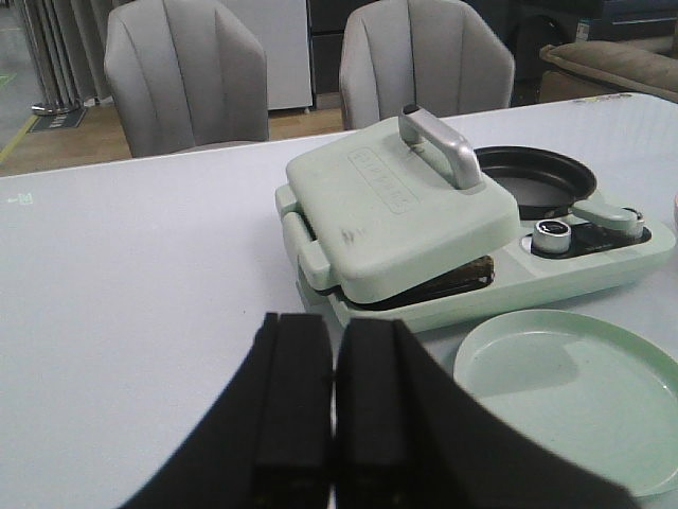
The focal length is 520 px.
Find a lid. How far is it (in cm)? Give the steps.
Pixel: (400, 209)
Edges: (313, 240), (479, 169)
Size in pixels = √((479 - 313)² + (240 - 169)²) = 181 px
Actual size ≈ 16.1 cm
Depth = focal length · actual size / size in pixels = 520 · 16.1 / 181 = 46.3 cm
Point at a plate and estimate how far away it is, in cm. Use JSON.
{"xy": [577, 382], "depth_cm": 42.9}
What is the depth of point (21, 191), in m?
0.80
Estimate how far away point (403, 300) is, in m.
0.44
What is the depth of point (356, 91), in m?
1.35
